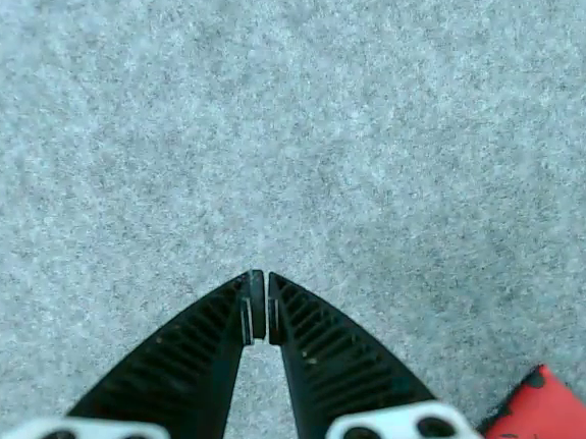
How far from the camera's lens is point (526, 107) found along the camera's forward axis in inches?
9.09

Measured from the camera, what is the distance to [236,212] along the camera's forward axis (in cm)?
23.4

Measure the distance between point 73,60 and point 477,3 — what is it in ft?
0.623

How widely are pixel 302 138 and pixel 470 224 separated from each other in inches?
3.89

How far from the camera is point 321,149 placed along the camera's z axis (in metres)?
0.230

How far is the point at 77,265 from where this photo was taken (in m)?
0.234

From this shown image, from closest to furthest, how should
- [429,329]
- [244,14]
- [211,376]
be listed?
[211,376]
[244,14]
[429,329]

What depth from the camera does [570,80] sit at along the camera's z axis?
0.746 feet

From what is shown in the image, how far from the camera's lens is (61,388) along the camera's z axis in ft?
0.815

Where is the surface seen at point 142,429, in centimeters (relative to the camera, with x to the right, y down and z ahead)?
(-2.4, 3.3, 7.3)

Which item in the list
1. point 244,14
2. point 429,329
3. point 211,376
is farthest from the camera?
point 429,329

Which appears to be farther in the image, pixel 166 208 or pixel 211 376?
pixel 166 208

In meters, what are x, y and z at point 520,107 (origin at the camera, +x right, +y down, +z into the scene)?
(0.112, -0.055, 0.231)

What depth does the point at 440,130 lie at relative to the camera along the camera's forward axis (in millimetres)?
231

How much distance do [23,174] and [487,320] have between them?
25.0 centimetres

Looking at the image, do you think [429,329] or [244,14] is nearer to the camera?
[244,14]

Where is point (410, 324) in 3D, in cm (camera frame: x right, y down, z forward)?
(6.3, 5.7, 25.4)

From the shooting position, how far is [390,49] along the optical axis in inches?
8.67

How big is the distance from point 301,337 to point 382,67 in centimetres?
16.0

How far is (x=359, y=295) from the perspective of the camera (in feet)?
0.814

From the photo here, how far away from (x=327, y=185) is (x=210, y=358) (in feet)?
0.489

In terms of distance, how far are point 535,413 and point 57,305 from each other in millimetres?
264

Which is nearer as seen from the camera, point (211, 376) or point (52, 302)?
point (211, 376)
